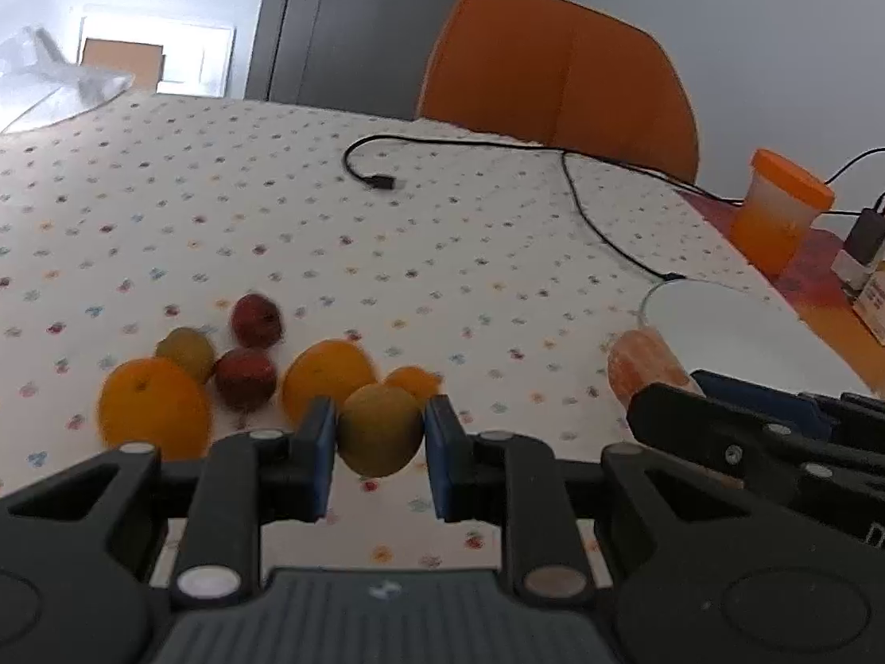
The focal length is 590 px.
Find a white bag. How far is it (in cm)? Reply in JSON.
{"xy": [21, 87], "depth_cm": 36.5}
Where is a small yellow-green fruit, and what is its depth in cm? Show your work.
Position in the image: (379, 425)
Edge pixels: (380, 384), (380, 476)
Span in pixels = 476 - 384 = 92 px
Real span ≈ 2.2 cm
Distance from the camera = focal length × real span / span in pixels = 590 × 2.2 / 92 = 14.1 cm
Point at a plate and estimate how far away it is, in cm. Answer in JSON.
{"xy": [719, 328], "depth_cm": 34.2}
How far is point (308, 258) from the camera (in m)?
0.332
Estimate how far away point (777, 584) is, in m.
0.050
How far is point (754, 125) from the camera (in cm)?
100.4
